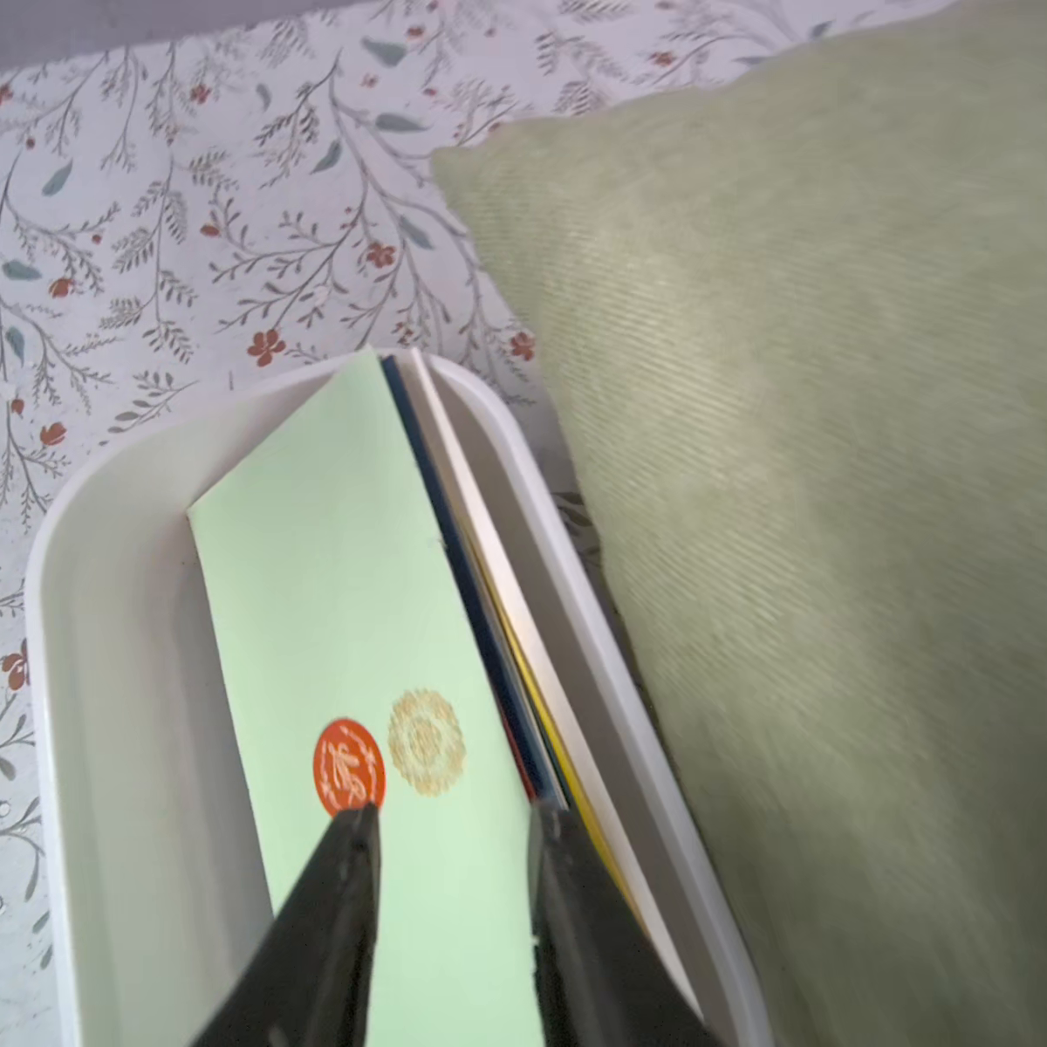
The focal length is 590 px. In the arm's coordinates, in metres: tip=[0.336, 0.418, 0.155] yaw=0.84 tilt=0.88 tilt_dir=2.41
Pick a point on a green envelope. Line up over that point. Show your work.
Green envelope: at (346, 590)
Going straight down, the gripper lands at: (455, 827)
Error right in the picture ≈ -0.035 m
Error up in the picture ≈ 0.061 m
Picture right, in the arm's axes = (cos(yaw), sin(yaw)) = (cos(0.84), sin(0.84)) = (0.667, 0.745)
Picture up, in the arm's axes = (-sin(yaw), cos(yaw)) = (-0.745, 0.667)
Move = error right * picture right + error up * picture up = -0.035 * (0.667, 0.745) + 0.061 * (-0.745, 0.667) = (-0.069, 0.015) m
Target = tip + move = (0.336, 0.418) + (-0.069, 0.015) = (0.267, 0.433) m
Distance to move = sqrt((-0.069)^2 + 0.015^2) = 0.071 m
Lined up to begin with (within 0.02 m)? 0.071 >= 0.02, so no
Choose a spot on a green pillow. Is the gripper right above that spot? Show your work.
Green pillow: at (935, 455)
Going straight down, the gripper lands at: (455, 827)
Error right in the picture ≈ 0.106 m
Error up in the picture ≈ 0.072 m
Picture right, in the arm's axes = (cos(yaw), sin(yaw)) = (cos(0.84), sin(0.84)) = (0.667, 0.745)
Picture up, in the arm's axes = (-sin(yaw), cos(yaw)) = (-0.745, 0.667)
Move = error right * picture right + error up * picture up = 0.106 * (0.667, 0.745) + 0.072 * (-0.745, 0.667) = (0.017, 0.127) m
Target = tip + move = (0.336, 0.418) + (0.017, 0.127) = (0.353, 0.545) m
Distance to move = sqrt(0.017^2 + 0.127^2) = 0.128 m
Lined up (within 0.02 m)? 0.128 >= 0.02, so no
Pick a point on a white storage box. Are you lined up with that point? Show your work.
White storage box: at (47, 635)
Going straight down, the gripper lands at: (455, 827)
Error right in the picture ≈ -0.123 m
Error up in the picture ≈ 0.047 m
Picture right, in the arm's axes = (cos(yaw), sin(yaw)) = (cos(0.84), sin(0.84)) = (0.667, 0.745)
Picture up, in the arm's axes = (-sin(yaw), cos(yaw)) = (-0.745, 0.667)
Move = error right * picture right + error up * picture up = -0.123 * (0.667, 0.745) + 0.047 * (-0.745, 0.667) = (-0.117, -0.060) m
Target = tip + move = (0.336, 0.418) + (-0.117, -0.060) = (0.219, 0.358) m
Distance to move = sqrt((-0.117)^2 + (-0.060)^2) = 0.131 m
Lined up (within 0.02 m)? 0.131 >= 0.02, so no
